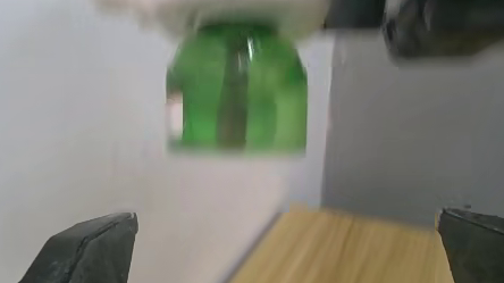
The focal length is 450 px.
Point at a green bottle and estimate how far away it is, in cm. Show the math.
Location: (236, 77)
Edge pixels: (237, 25), (237, 151)
Apparent size = 151 - 25 = 126 px
True size ~ 2.9 cm
Distance from the camera = focal length * true size / apparent size = 450 * 2.9 / 126 = 10.4 cm
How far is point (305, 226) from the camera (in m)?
0.55
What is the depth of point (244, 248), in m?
0.46
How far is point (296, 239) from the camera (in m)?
0.52
